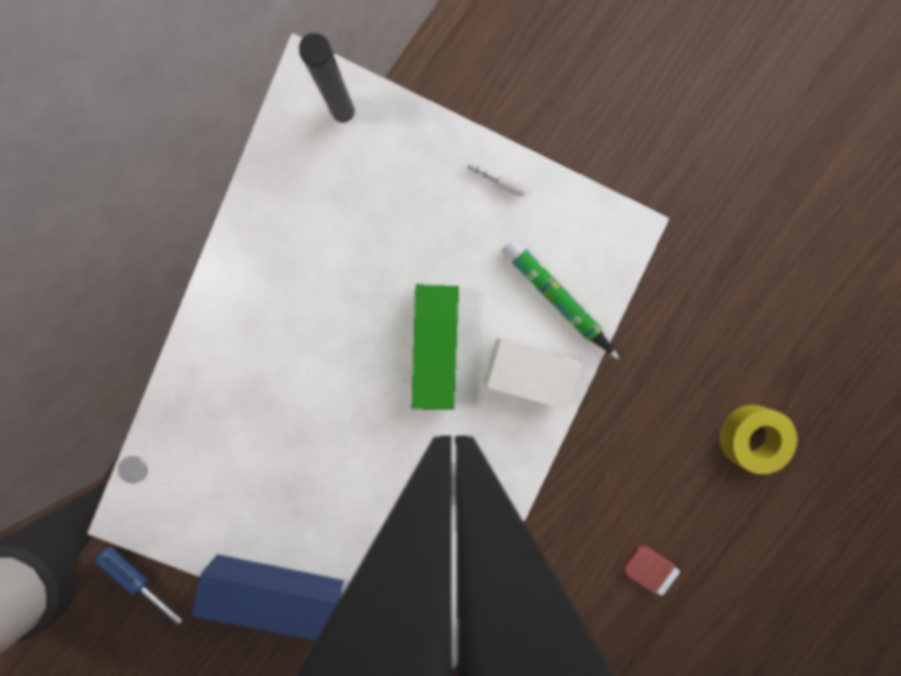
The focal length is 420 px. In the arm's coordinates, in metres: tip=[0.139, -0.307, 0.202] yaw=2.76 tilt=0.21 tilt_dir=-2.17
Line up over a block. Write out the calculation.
Block: at (435, 347)
Where the gripper would land: (440, 350)
Gap right in the image ≈ -0.004 m
Gap up in the image ≈ 0.002 m
Image right, in the arm's axes = (cos(yaw), sin(yaw)) = (cos(2.76), sin(2.76)) = (-0.928, 0.372)
Image up, in the arm's axes = (-sin(yaw), cos(yaw)) = (-0.372, -0.928)
Move = gap right × image right + gap up × image up = -0.004 × (-0.928, 0.372) + 0.002 × (-0.372, -0.928) = (0.003, -0.003) m
New position = tip + move = (0.139, -0.307) + (0.003, -0.003) = (0.142, -0.310) m
Distance to move = √(0.003² + (-0.003)²) = 0.004 m
Lined up before moving (within 0.02 m)? 0.004 < 0.02, so yes
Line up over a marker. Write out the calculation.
Marker: at (556, 294)
Where the gripper would land: (440, 350)
Gap right in the image ≈ 0.103 m
Gap up in the image ≈ 0.046 m
Image right, in the arm's axes = (cos(yaw), sin(yaw)) = (cos(2.76), sin(2.76)) = (-0.928, 0.372)
Image up, in the arm's axes = (-sin(yaw), cos(yaw)) = (-0.372, -0.928)
Move = gap right × image right + gap up × image up = 0.103 × (-0.928, 0.372) + 0.046 × (-0.372, -0.928) = (-0.113, -0.004) m
New position = tip + move = (0.139, -0.307) + (-0.113, -0.004) = (0.026, -0.311) m
Distance to move = √((-0.113)² + (-0.004)²) = 0.113 m
Lined up before moving (within 0.02 m)? 0.113 ≥ 0.02, so no
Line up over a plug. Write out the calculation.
Plug: at (498, 180)
Where the gripper would land: (440, 350)
Gap right in the image ≈ 0.053 m
Gap up in the image ≈ 0.145 m
Image right, in the arm's axes = (cos(yaw), sin(yaw)) = (cos(2.76), sin(2.76)) = (-0.928, 0.372)
Image up, in the arm's axes = (-sin(yaw), cos(yaw)) = (-0.372, -0.928)
Move = gap right × image right + gap up × image up = 0.053 × (-0.928, 0.372) + 0.145 × (-0.372, -0.928) = (-0.103, -0.115) m
New position = tip + move = (0.139, -0.307) + (-0.103, -0.115) = (0.036, -0.422) m
Distance to move = √((-0.103)² + (-0.115)²) = 0.154 m
Lined up before moving (within 0.02 m)? 0.154 ≥ 0.02, so no
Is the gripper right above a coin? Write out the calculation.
Coin: at (132, 469)
Where the gripper would land: (440, 350)
Gap right in the image ≈ -0.280 m
Gap up in the image ≈ -0.109 m
Image right, in the arm's axes = (cos(yaw), sin(yaw)) = (cos(2.76), sin(2.76)) = (-0.928, 0.372)
Image up, in the arm's axes = (-sin(yaw), cos(yaw)) = (-0.372, -0.928)
Move = gap right × image right + gap up × image up = -0.280 × (-0.928, 0.372) + (-0.109) × (-0.372, -0.928) = (0.300, -0.003) m
New position = tip + move = (0.139, -0.307) + (0.300, -0.003) = (0.439, -0.310) m
Distance to move = √(0.300² + (-0.003)²) = 0.300 m
Lined up (within 0.02 m)? 0.300 ≥ 0.02, so no
